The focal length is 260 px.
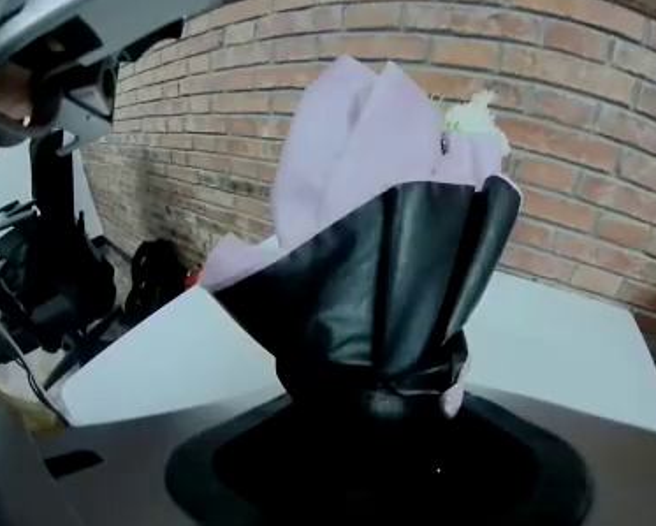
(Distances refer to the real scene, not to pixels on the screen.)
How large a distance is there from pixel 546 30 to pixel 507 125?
0.582ft

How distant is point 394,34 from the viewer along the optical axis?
377mm

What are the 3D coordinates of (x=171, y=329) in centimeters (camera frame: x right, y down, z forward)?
(-24.1, 10.2, 38.6)

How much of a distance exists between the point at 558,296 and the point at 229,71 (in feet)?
3.14

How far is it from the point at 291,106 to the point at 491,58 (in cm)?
43.6

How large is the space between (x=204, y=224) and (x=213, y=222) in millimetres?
63

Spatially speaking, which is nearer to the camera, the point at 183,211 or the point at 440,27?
the point at 440,27

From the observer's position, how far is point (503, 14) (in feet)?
0.87

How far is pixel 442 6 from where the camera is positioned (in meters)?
0.31

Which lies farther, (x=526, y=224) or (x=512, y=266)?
(x=512, y=266)

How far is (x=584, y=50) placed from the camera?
0.22 m

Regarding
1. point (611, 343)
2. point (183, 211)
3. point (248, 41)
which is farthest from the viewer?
point (183, 211)

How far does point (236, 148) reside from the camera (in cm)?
72.4

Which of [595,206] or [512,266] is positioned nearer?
[595,206]

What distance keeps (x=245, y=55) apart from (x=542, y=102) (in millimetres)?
675

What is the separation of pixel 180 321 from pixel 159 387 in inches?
4.59

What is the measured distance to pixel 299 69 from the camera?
51.0 cm

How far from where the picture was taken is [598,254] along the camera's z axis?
13.89 inches

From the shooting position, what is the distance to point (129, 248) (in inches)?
66.95

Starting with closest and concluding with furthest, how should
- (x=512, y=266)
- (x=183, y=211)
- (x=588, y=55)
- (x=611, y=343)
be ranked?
(x=588, y=55)
(x=611, y=343)
(x=512, y=266)
(x=183, y=211)

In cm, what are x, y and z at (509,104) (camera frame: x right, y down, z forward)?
(29.6, -26.9, 33.7)

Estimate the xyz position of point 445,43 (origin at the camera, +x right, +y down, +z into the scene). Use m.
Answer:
(0.187, -0.379, 0.340)

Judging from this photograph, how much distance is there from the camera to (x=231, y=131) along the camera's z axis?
0.70 meters
